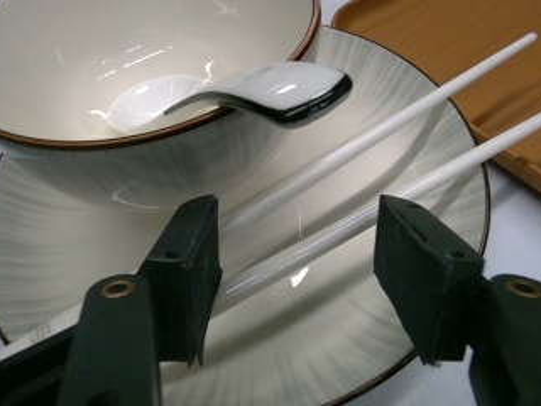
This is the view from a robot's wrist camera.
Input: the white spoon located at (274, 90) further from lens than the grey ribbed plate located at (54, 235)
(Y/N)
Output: N
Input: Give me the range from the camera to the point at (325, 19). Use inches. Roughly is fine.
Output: 9 in
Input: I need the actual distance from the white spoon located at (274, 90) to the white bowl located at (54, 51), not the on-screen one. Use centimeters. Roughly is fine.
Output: 11 cm
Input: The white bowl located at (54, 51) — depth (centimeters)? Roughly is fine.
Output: 14 cm
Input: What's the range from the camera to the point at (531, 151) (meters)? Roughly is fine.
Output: 0.16 m
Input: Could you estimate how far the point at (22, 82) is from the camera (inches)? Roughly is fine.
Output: 5 in
